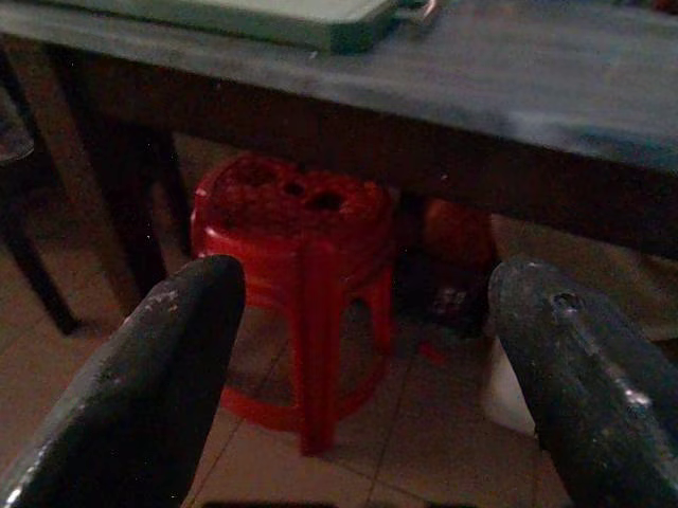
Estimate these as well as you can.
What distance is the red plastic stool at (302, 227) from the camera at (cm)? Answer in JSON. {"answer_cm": 54.9}
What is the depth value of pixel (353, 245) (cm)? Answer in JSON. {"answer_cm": 55.9}
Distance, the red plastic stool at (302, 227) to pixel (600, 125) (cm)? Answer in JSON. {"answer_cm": 36.1}
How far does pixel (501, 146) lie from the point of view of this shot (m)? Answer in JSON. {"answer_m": 0.284}
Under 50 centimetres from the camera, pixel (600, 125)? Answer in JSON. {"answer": true}
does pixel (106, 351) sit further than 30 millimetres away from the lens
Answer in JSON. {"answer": true}
